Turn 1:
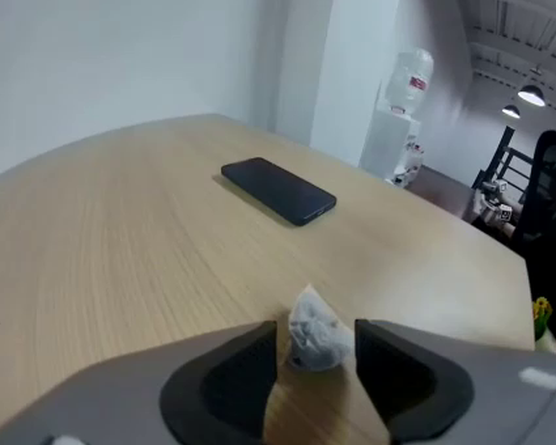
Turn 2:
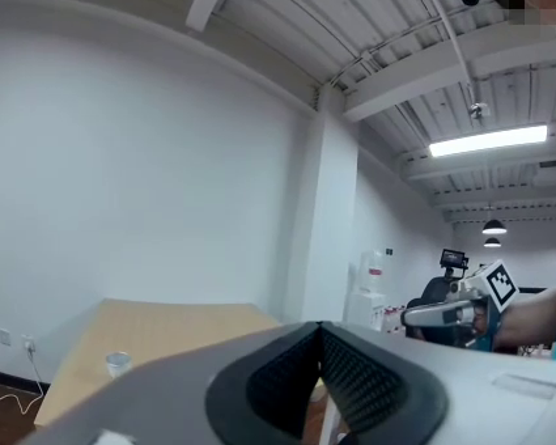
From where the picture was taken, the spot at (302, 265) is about 155.9 centimetres away.
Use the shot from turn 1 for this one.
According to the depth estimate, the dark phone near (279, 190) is 23.5 centimetres from the camera.
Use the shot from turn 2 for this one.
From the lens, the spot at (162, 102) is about 118.8 centimetres away.
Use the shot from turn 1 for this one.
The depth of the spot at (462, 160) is 304.7 centimetres.
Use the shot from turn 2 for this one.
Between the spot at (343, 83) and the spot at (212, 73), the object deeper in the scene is the spot at (343, 83).
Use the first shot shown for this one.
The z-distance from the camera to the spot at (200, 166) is 30.5 centimetres.
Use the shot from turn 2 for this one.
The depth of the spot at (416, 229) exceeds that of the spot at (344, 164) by 148.9 centimetres.
